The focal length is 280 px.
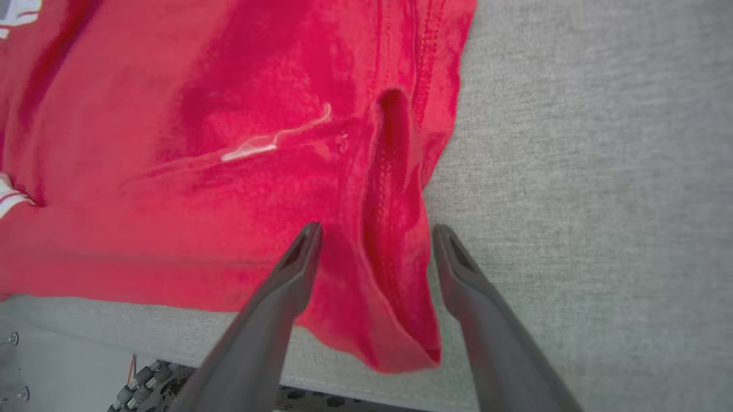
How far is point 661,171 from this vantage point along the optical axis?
0.087 m

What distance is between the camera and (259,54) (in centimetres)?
13.1

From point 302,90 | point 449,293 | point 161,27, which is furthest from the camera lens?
point 161,27

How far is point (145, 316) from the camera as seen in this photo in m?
0.173

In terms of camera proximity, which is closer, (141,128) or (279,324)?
(279,324)

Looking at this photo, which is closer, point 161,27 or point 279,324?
point 279,324

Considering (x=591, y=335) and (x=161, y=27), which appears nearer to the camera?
(x=591, y=335)

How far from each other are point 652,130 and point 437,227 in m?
0.076

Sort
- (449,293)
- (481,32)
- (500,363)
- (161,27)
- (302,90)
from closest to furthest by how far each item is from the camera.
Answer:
1. (500,363)
2. (449,293)
3. (481,32)
4. (302,90)
5. (161,27)

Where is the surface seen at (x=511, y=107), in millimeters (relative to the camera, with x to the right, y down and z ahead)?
(52, -35, 101)

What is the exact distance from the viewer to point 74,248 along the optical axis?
17.5 cm

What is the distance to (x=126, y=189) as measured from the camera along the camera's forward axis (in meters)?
0.158

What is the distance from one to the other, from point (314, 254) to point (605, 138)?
0.105m

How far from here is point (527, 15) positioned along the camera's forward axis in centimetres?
9.9

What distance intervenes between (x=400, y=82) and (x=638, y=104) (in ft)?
0.262

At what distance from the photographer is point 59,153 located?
7.09 inches

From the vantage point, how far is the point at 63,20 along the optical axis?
0.571 feet

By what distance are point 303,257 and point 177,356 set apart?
145 mm

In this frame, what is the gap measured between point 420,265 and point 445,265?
0.018 meters

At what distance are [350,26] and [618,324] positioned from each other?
14.8cm

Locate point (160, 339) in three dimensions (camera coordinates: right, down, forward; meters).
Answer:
(-0.128, 0.084, 0.171)

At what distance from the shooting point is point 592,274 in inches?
3.69

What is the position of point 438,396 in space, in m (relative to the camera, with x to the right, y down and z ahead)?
(0.030, 0.080, 0.116)
